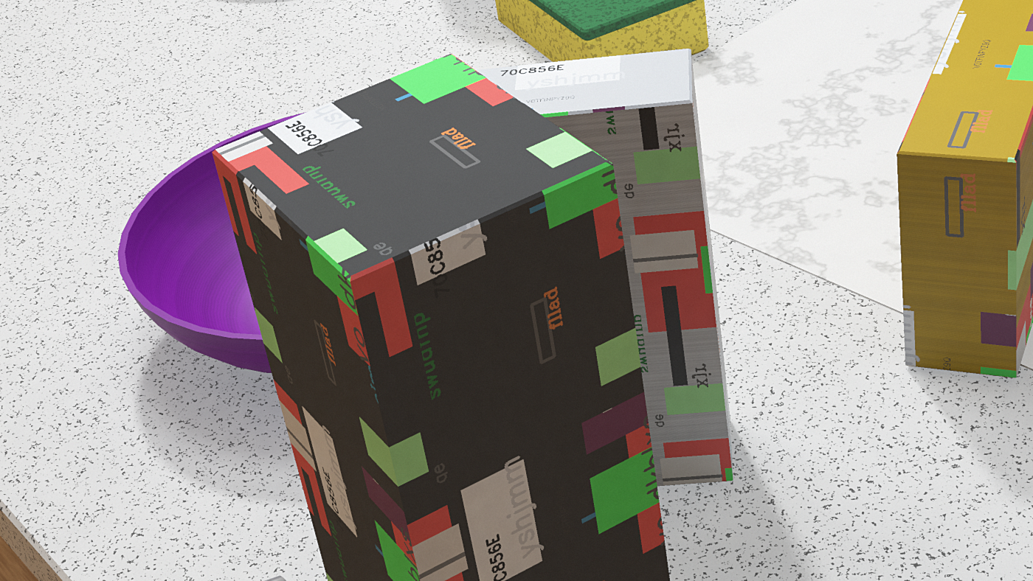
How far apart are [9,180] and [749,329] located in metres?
0.39

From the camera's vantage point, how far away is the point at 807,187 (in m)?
0.85

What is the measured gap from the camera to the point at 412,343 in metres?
0.45

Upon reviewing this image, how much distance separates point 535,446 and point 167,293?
0.36 metres

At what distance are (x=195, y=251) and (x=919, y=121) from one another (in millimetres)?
317

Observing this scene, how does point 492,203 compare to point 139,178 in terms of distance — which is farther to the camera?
point 139,178

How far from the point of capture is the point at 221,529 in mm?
715

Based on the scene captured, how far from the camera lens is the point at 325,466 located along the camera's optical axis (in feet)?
1.71

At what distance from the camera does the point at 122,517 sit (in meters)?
0.73

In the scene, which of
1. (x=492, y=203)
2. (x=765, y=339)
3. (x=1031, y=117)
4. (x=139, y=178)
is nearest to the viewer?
(x=492, y=203)

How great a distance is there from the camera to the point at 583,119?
615mm

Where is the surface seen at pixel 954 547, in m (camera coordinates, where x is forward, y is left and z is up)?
(0.653, -0.146, -0.086)

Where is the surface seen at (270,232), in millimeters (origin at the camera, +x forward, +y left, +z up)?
(475, 60, 14)

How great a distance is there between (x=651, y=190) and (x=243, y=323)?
248 mm

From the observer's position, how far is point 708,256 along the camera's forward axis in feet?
2.10

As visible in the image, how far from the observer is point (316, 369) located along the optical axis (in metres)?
0.49

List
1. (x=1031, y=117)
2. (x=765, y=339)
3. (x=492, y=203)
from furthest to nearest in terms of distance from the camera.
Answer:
(x=765, y=339) → (x=1031, y=117) → (x=492, y=203)

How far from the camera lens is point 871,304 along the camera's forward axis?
0.77 m

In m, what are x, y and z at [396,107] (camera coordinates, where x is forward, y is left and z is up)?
(0.496, 0.030, 0.046)

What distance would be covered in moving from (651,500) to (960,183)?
221 millimetres

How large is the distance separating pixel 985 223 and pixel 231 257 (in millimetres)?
328

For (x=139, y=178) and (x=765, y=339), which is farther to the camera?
(x=139, y=178)

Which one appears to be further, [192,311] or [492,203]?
[192,311]
